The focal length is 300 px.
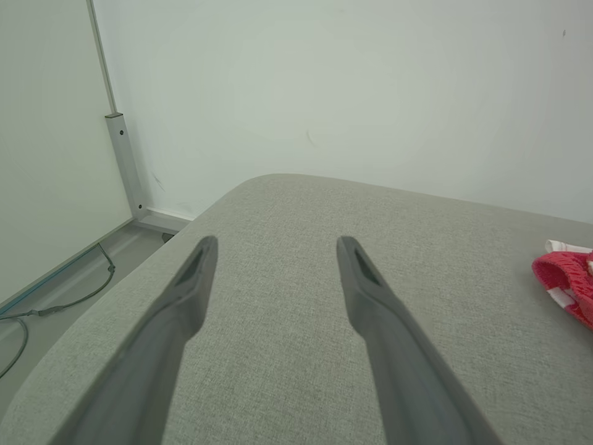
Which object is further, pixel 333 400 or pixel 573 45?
pixel 573 45

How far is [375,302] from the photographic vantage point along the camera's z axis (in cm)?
8.0

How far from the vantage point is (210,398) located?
0.197m

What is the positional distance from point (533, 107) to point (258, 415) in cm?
60.6

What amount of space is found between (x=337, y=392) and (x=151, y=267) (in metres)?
0.227

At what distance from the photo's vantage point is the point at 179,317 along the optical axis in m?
0.074

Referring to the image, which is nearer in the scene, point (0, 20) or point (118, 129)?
point (0, 20)

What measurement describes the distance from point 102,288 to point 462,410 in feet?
2.741

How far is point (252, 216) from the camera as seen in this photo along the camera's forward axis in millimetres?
386

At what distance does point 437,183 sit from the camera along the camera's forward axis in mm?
609

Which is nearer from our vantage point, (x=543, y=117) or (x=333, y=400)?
(x=333, y=400)

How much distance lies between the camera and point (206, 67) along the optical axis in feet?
2.037

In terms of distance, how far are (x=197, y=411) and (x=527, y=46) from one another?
63.9 cm

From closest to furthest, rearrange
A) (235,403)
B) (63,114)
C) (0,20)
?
1. (235,403)
2. (0,20)
3. (63,114)

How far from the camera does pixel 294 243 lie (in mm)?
329

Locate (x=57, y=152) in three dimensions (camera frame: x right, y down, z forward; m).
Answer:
(-0.510, -0.149, 0.590)

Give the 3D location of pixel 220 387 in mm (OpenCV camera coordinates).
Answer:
(-52, 113, 203)

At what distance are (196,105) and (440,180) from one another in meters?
0.549

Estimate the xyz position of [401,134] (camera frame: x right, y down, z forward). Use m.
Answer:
(0.198, -0.168, 0.584)

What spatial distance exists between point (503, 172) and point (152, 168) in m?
0.815

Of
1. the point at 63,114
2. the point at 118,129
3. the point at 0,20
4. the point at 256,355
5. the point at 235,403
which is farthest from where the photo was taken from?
the point at 118,129

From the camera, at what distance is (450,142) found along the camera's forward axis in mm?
567

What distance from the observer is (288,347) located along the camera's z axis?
22.8 centimetres
